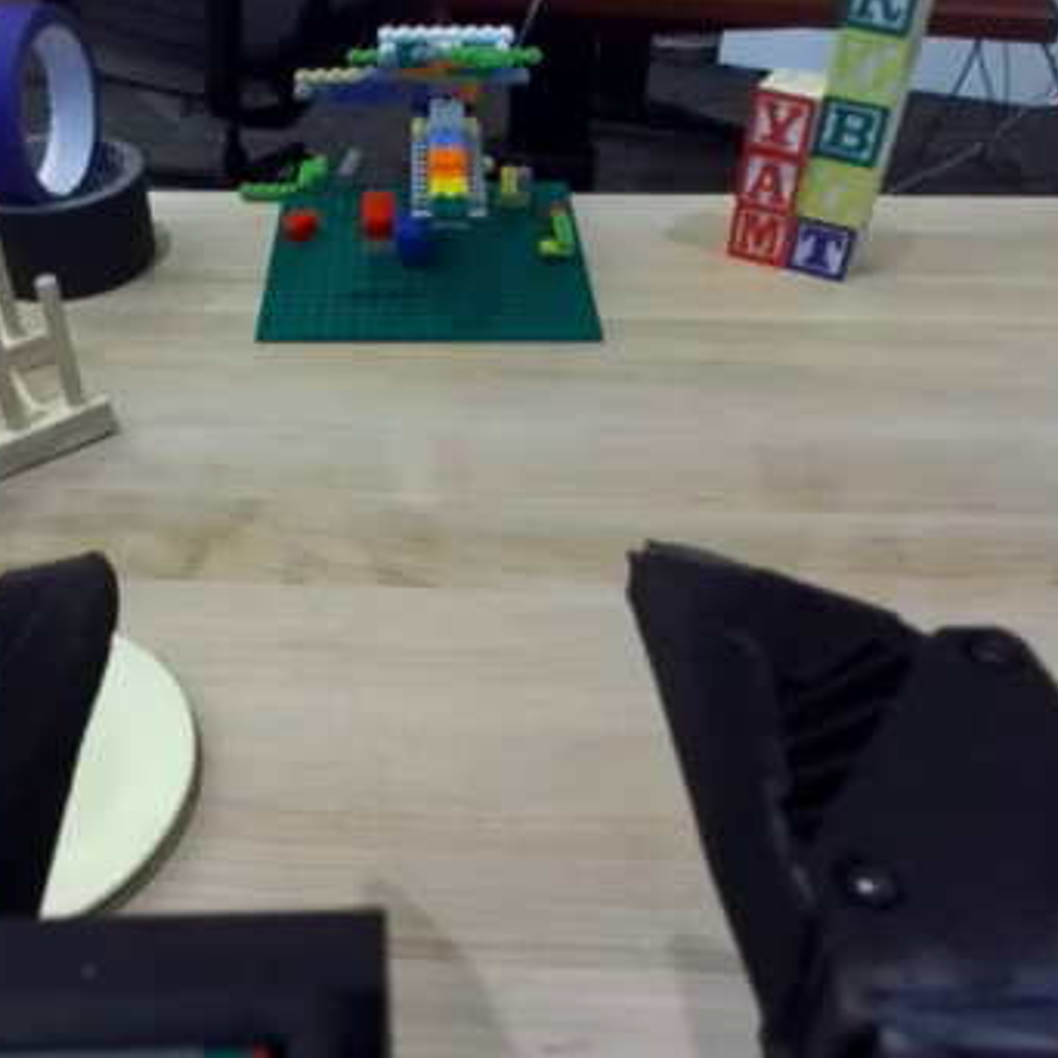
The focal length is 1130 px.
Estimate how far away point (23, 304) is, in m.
0.554
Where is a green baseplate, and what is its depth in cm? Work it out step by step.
Position in the image: (487, 295)
Edges: (270, 262), (583, 262)
Size in pixels = 583 − 270 = 313 px
Physical size ≈ 15.8 cm
Depth = focal length × physical size / size in pixels = 1130 × 15.8 / 313 = 57.0 cm
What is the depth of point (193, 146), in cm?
230.9
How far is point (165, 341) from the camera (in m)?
0.527
